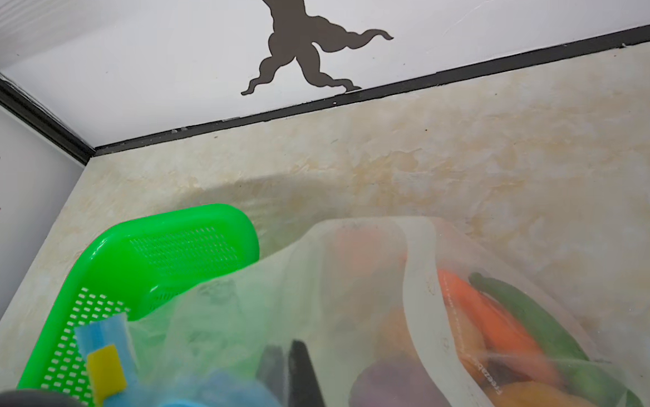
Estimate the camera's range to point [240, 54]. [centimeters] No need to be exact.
53 cm

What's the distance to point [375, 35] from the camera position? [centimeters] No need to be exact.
48 cm

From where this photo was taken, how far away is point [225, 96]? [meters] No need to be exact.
0.60 m

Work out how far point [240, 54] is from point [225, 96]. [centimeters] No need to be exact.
9 cm

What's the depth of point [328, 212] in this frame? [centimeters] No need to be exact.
45 cm

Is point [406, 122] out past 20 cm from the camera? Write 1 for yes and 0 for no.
1

